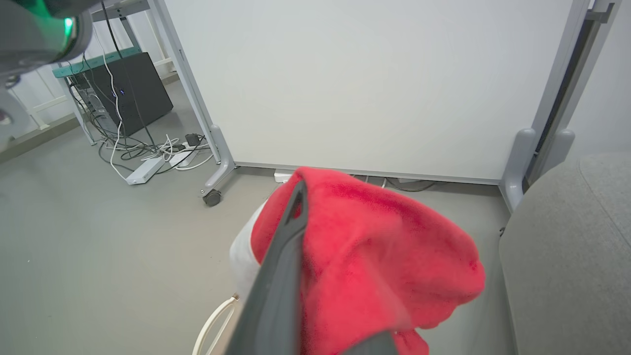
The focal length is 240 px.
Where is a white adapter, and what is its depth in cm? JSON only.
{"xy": [143, 173], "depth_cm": 114.5}
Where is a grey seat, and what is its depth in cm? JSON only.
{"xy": [564, 242], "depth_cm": 27.9}
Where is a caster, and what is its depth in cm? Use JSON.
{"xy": [213, 197], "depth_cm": 89.3}
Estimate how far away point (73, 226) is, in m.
0.937
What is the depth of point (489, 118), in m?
0.588
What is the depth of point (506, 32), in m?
0.477
